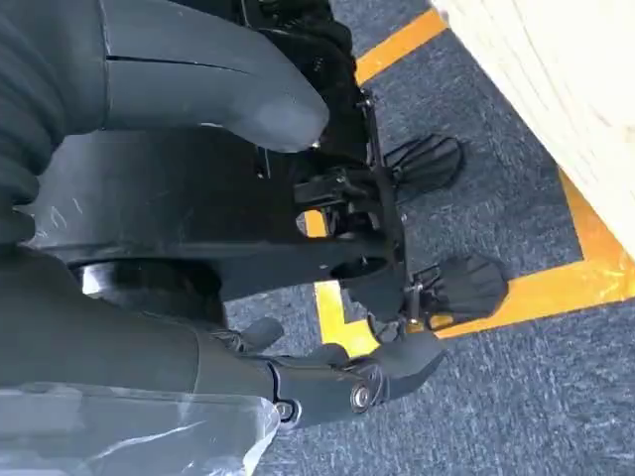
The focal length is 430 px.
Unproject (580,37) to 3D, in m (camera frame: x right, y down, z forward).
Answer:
(0.062, -0.047, 0.099)

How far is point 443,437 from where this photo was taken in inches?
21.23

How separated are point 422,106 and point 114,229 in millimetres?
523

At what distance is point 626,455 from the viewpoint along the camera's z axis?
1.402 ft

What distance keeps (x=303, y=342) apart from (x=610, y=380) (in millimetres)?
425

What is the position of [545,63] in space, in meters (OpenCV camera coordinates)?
(0.058, -0.044, 0.107)

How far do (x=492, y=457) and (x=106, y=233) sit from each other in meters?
0.50

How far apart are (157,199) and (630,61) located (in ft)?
0.67

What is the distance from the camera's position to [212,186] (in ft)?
0.79

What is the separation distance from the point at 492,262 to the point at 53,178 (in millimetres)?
475

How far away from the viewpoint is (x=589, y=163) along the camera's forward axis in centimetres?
16.2

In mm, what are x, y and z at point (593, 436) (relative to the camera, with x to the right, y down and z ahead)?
(296, 213, 445)

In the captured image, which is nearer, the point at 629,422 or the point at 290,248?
the point at 290,248

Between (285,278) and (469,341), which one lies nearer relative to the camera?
(285,278)

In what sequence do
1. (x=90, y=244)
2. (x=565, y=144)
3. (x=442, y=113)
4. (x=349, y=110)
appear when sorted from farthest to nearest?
(x=442, y=113)
(x=349, y=110)
(x=90, y=244)
(x=565, y=144)

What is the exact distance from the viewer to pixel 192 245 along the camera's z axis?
226 millimetres

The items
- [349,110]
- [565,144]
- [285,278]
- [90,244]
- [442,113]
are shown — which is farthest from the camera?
[442,113]

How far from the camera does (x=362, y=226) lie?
0.931ft

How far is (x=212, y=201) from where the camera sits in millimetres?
239

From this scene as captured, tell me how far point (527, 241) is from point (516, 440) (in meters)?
0.23

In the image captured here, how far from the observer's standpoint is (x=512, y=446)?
0.49 m

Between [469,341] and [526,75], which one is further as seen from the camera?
[469,341]

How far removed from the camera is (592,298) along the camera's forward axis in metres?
0.47
